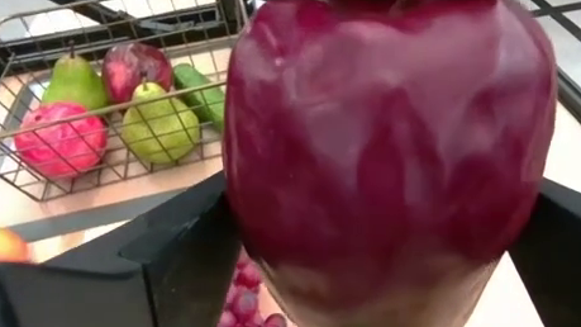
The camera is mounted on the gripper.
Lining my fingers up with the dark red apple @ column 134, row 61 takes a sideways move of 23.5 centimetres left.
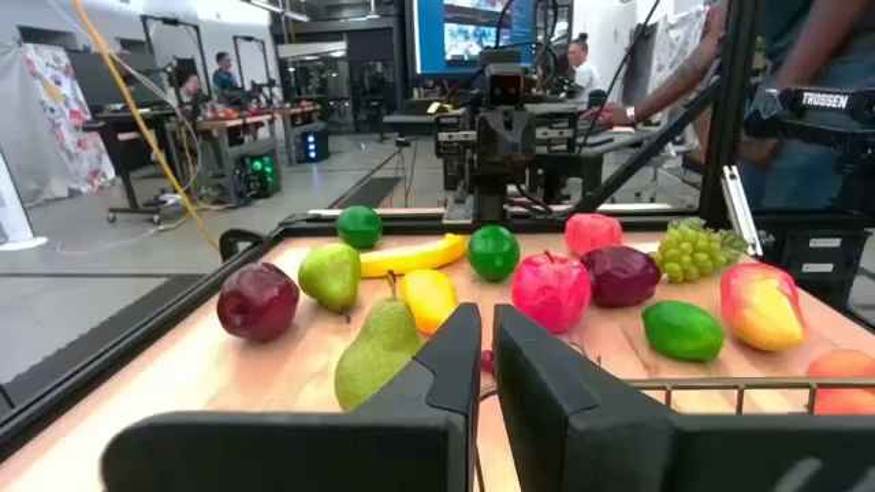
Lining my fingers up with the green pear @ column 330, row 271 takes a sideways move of 13.7 centimetres left.
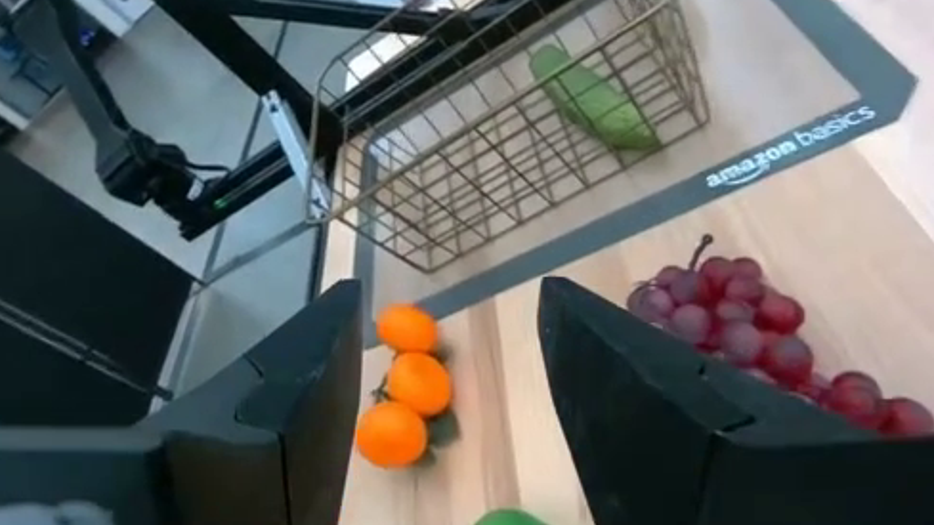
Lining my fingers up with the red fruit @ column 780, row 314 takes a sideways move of 16.9 centimetres right.
